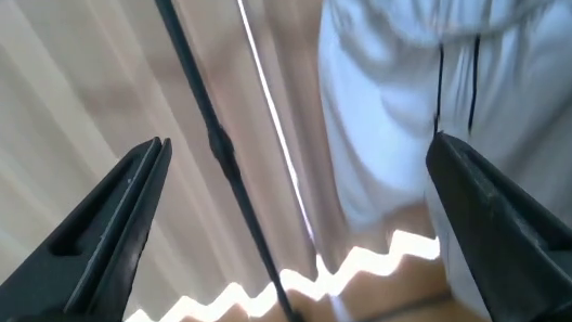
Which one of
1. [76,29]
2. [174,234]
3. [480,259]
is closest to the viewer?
[480,259]

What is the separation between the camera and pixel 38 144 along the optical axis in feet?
2.231

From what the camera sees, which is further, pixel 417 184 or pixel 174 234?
pixel 174 234

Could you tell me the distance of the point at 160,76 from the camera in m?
0.658

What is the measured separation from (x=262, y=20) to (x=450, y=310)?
890 millimetres

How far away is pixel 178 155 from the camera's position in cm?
76.3

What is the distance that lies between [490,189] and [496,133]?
41.7cm

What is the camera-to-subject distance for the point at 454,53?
18.40 inches

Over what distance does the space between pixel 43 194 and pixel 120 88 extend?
1.064 ft

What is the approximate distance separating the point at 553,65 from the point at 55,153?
2.706ft

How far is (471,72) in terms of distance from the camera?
18.16 inches

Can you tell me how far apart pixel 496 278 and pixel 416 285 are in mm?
1039

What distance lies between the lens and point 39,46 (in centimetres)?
58.2

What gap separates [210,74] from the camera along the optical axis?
67.6 cm

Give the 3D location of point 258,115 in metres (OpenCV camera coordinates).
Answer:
(-0.060, -0.097, 0.740)

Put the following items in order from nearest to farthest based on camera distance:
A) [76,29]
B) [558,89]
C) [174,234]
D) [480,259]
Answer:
1. [480,259]
2. [558,89]
3. [76,29]
4. [174,234]

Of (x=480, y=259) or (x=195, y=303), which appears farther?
(x=195, y=303)

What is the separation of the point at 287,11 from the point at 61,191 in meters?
0.614

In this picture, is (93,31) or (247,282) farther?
(247,282)

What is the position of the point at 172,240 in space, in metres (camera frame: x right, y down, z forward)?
(-0.294, 0.204, 0.894)

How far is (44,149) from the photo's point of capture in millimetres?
688

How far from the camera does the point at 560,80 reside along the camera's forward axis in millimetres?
381

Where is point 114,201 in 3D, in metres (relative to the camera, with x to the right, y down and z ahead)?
(-0.050, 0.012, 0.099)
